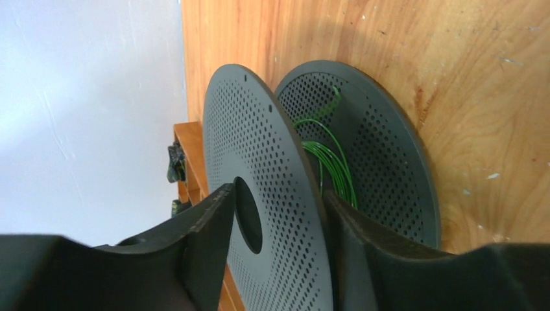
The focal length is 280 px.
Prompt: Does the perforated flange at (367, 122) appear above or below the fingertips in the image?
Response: In the image, the perforated flange at (367, 122) is above the fingertips.

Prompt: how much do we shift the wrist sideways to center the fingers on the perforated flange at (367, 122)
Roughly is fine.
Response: The horizontal offset in the image from the tool tip to the perforated flange at (367, 122) is 50 mm right.

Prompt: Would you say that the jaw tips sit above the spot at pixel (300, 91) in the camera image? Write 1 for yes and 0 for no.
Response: 0.

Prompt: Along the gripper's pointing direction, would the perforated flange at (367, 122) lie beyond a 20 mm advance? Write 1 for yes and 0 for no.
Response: 1

